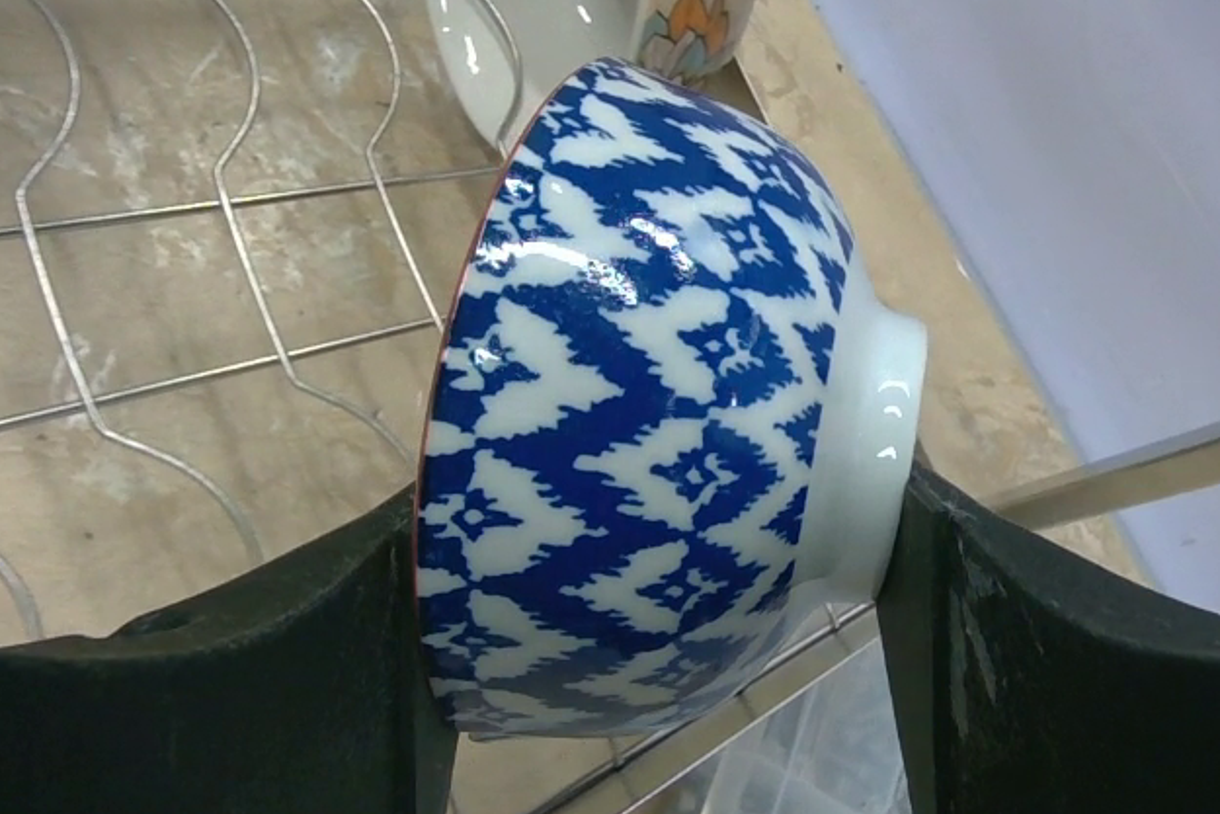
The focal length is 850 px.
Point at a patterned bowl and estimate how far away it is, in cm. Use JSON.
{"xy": [674, 426], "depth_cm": 9.9}
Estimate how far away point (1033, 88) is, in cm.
38.7
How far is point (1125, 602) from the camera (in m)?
0.080
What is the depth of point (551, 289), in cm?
9.6
